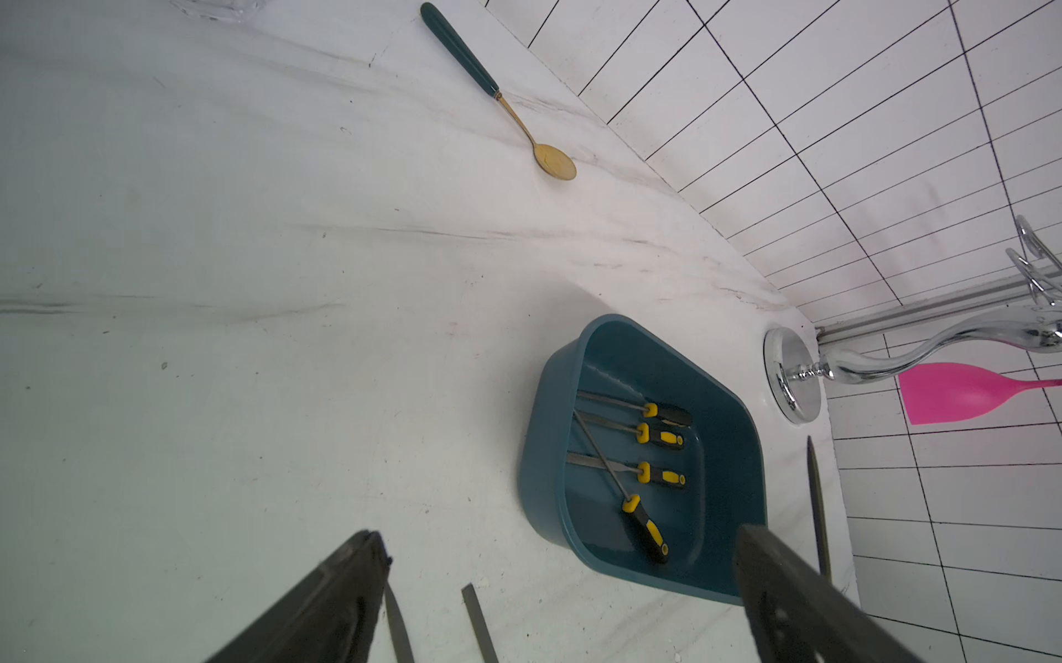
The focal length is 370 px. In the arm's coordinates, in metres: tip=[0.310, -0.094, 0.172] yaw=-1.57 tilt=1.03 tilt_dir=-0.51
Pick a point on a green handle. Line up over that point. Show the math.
Green handle: pixel (437, 24)
Where the gripper would land: (369, 514)
Offset right in the picture ≈ -0.009 m (measured in the arm's xy plane; from this camera angle, the point appears right of the landing spot)
Offset up in the picture ≈ 0.371 m
Picture right, in the arm's axes = (cos(yaw), sin(yaw)) = (cos(-1.57), sin(-1.57)) = (0.001, -1.000)
Picture up, in the arm's axes = (-sin(yaw), cos(yaw)) = (1.000, 0.001)
Move = offset right × picture right + offset up × picture up = -0.009 × (0.001, -1.000) + 0.371 × (1.000, 0.001) = (0.371, 0.009) m
Target = tip + move = (0.310, -0.094) + (0.371, 0.009) = (0.681, -0.085) m
Distance to move = √(0.371² + 0.009²) = 0.371 m
Lined up already (within 0.02 m)? 0.371 ≥ 0.02, so no
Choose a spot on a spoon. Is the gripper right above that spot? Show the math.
Spoon: pixel (555, 162)
Where the gripper would land: (369, 514)
Offset right in the picture ≈ 0.125 m
Offset up in the picture ≈ 0.305 m
Picture right, in the arm's axes = (cos(yaw), sin(yaw)) = (cos(-1.57), sin(-1.57)) = (0.001, -1.000)
Picture up, in the arm's axes = (-sin(yaw), cos(yaw)) = (1.000, 0.001)
Move = offset right × picture right + offset up × picture up = 0.125 × (0.001, -1.000) + 0.305 × (1.000, 0.001) = (0.305, -0.125) m
Target = tip + move = (0.310, -0.094) + (0.305, -0.125) = (0.615, -0.219) m
Distance to move = √(0.305² + (-0.125)²) = 0.330 m
Lined up (within 0.02 m)? 0.330 ≥ 0.02, so no
